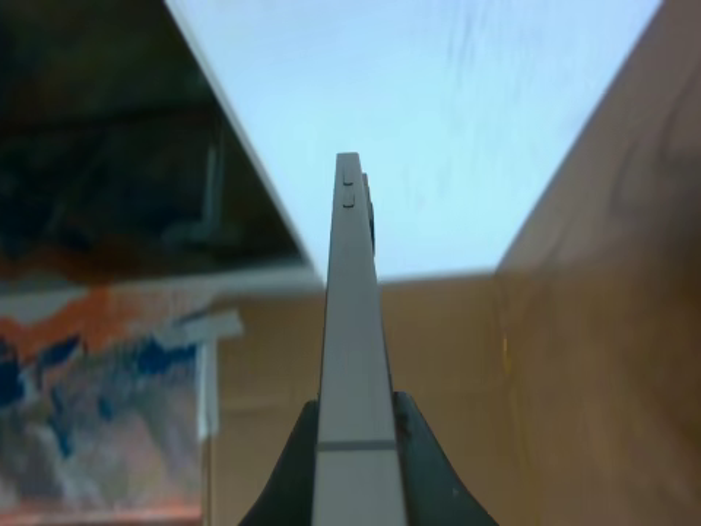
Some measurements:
Which is farther out, the surface at (x=541, y=95) or the surface at (x=154, y=238)?
surface at (x=154, y=238)
what is distance of the surface at (x=698, y=371) to the camera
(Unit: cm)
35.2
From where the camera stands, is the surface at (x=402, y=225) or the surface at (x=698, y=171) closer?
surface at (x=698, y=171)
